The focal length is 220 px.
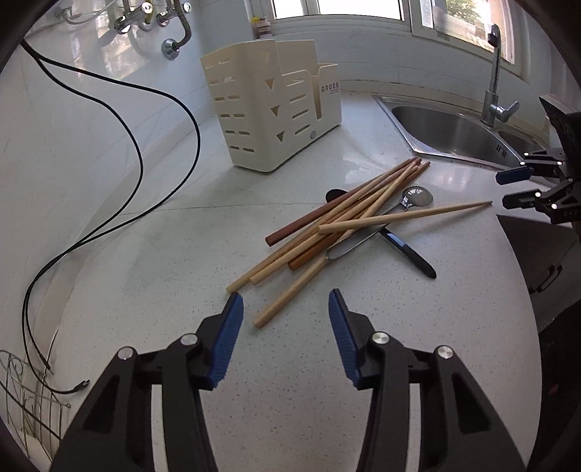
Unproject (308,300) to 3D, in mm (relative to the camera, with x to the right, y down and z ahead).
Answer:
(16, 42, 161)

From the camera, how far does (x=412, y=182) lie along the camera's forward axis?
0.231 metres

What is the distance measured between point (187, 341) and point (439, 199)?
26.5cm

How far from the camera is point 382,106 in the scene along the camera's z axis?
1.371ft

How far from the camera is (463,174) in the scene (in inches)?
9.11

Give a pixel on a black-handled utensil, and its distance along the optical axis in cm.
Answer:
[410, 254], 16.4 cm

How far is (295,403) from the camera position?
114 millimetres

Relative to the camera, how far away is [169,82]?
0.372 meters

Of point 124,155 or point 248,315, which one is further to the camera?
point 124,155

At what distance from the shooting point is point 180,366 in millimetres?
61

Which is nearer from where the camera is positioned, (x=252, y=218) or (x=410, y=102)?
(x=252, y=218)

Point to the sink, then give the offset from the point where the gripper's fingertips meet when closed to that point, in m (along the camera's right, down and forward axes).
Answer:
(453,134), offset (0.497, -0.361, 0.334)

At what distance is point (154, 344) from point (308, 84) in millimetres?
348

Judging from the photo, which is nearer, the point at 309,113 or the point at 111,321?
the point at 111,321

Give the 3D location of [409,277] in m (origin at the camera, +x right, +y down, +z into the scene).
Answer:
(0.097, 0.027, 0.158)

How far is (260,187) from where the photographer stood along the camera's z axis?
26.3cm

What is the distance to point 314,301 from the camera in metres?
0.160

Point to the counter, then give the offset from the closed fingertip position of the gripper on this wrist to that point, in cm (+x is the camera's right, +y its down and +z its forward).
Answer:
[181,254], offset (-10.8, -2.4, 8.1)

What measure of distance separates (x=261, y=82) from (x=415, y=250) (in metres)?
0.228

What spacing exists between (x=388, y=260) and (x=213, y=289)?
14.8 cm
